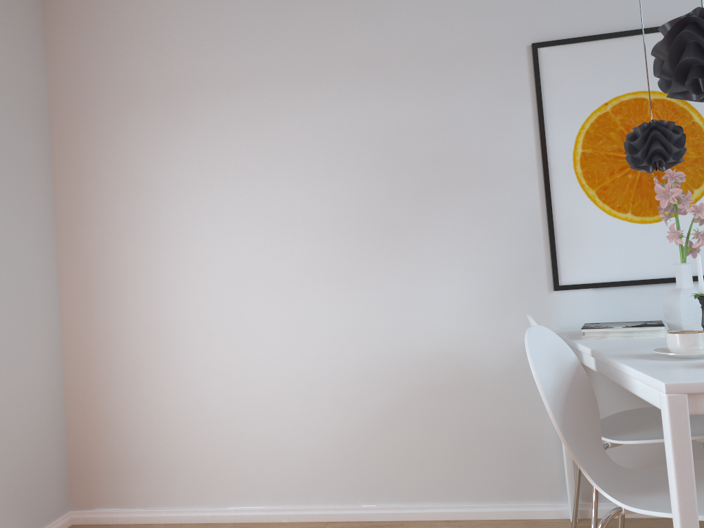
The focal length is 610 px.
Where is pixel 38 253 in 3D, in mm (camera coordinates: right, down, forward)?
(-1357, -18, 2797)

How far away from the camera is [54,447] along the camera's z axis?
280 centimetres

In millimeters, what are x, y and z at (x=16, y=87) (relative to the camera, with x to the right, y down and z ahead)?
(-1428, -762, 2739)

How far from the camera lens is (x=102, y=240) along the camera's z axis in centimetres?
290

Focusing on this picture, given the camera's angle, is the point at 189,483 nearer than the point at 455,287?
No

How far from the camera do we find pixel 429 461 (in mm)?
2613

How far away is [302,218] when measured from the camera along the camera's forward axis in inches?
108

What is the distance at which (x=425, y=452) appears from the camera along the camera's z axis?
8.59 ft

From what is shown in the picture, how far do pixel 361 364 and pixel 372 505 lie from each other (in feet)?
2.01

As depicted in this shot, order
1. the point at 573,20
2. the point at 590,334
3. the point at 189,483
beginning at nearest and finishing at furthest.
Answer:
1. the point at 590,334
2. the point at 573,20
3. the point at 189,483

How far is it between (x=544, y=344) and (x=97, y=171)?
2.19 meters

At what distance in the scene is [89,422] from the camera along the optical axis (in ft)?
9.43

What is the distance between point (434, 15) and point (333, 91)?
55cm

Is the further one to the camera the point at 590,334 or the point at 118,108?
the point at 118,108

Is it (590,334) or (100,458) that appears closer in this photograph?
(590,334)

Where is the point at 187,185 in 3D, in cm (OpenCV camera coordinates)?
(-68, -33, 283)

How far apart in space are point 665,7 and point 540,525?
2.18m

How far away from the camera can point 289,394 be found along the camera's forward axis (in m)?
2.72

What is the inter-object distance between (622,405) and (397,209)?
48.5 inches

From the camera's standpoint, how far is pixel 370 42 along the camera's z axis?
272 centimetres

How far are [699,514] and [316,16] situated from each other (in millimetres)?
2353

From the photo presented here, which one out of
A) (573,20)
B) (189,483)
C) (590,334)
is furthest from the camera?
(189,483)

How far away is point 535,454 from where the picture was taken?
2.54 metres
